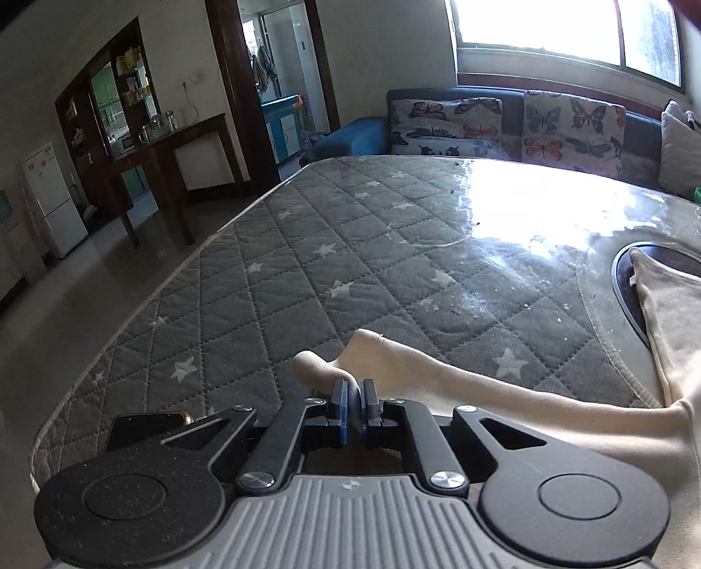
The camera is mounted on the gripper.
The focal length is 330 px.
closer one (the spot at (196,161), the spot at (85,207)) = The spot at (196,161)
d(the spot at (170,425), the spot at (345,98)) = 210 centimeters
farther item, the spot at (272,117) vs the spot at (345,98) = The spot at (272,117)
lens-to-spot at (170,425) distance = 19 centimeters
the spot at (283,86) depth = 320 centimeters
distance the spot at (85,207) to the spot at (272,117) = 274 centimeters
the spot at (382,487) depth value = 6 centimeters
